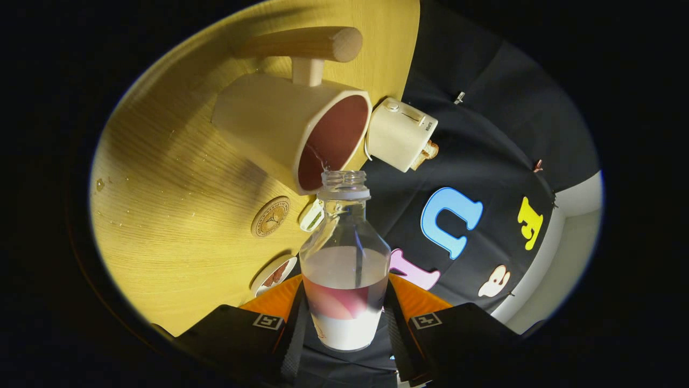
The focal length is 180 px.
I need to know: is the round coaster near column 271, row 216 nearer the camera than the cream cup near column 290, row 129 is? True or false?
False.

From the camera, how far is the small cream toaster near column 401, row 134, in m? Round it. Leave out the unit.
0.39

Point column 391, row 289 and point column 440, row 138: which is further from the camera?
point column 440, row 138

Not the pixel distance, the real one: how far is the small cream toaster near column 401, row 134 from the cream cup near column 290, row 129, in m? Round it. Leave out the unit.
0.39

